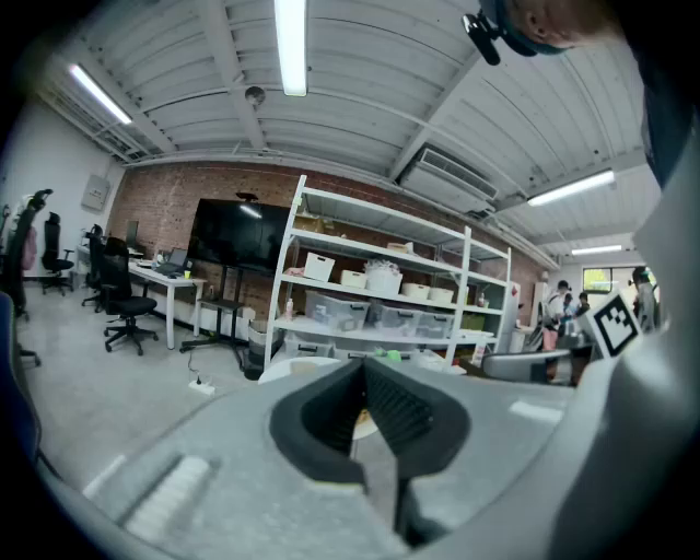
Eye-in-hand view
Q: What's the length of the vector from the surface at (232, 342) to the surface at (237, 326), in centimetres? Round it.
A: Approximately 30 cm.
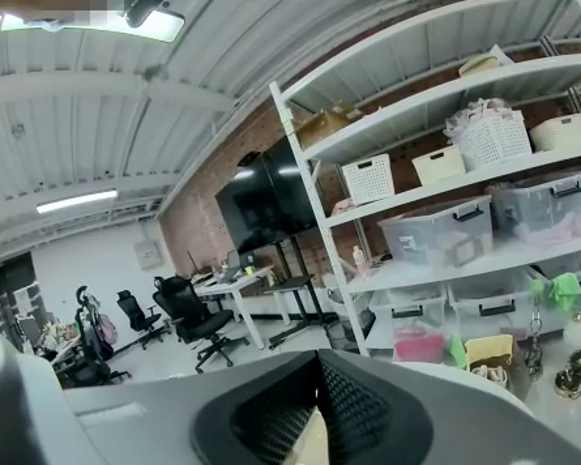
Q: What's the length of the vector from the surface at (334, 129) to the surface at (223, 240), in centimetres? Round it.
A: Approximately 225 cm.
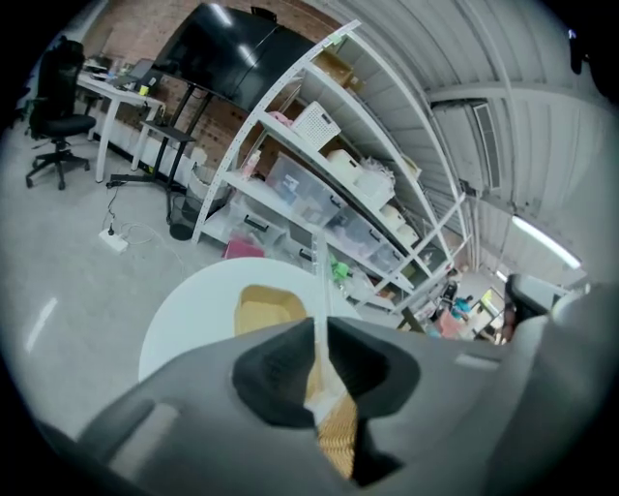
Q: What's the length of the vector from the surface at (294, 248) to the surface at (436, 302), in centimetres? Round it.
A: Approximately 113 cm.
